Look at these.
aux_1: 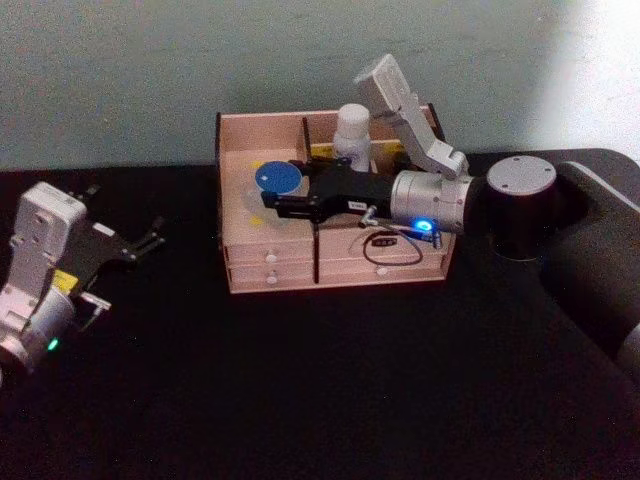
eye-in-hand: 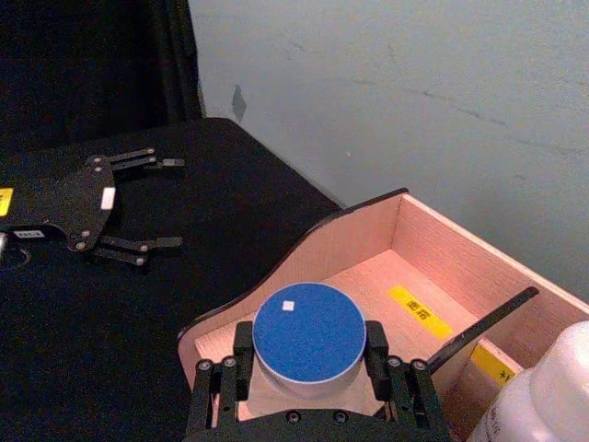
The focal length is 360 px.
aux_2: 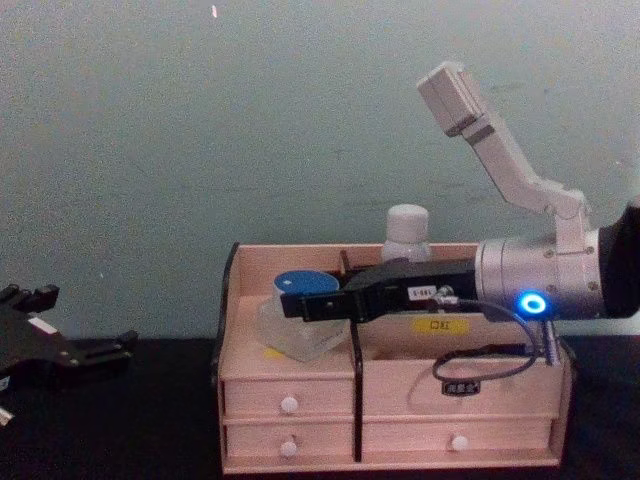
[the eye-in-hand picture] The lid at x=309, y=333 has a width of 4.6 cm.
